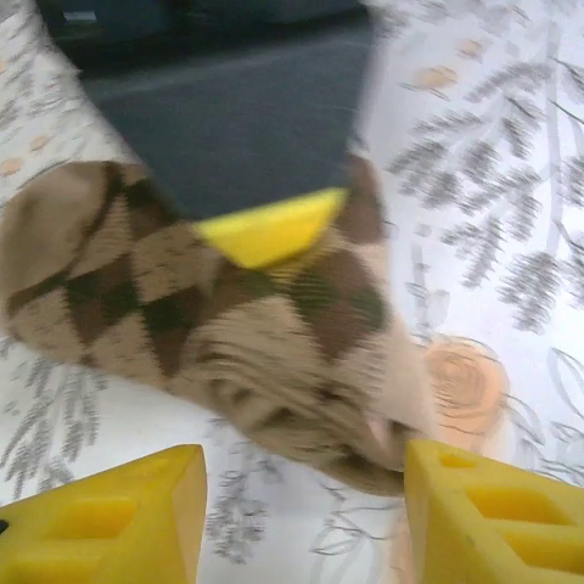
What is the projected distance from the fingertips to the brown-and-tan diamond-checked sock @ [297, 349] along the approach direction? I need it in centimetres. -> around 2 cm
